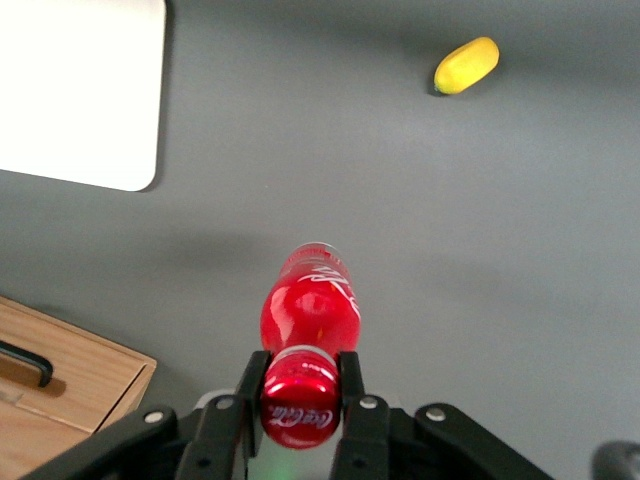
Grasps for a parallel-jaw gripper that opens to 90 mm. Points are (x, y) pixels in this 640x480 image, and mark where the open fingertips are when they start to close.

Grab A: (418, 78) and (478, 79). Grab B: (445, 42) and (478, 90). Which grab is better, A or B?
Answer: B

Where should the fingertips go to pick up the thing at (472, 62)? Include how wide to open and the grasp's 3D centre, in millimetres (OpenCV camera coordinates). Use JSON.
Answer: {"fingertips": [[449, 44], [474, 89]], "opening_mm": 66, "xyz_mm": [179, -225, 498]}

